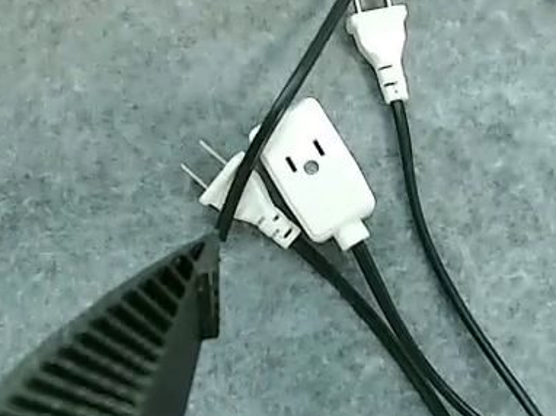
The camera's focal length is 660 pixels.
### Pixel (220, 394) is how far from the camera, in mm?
248 millimetres or so.

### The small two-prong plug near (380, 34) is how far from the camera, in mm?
260 millimetres or so.

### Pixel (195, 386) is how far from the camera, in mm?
249 millimetres or so.

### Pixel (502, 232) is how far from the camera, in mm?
257 millimetres or so.

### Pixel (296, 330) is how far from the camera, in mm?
252 millimetres or so.

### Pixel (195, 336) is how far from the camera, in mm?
122 millimetres or so.

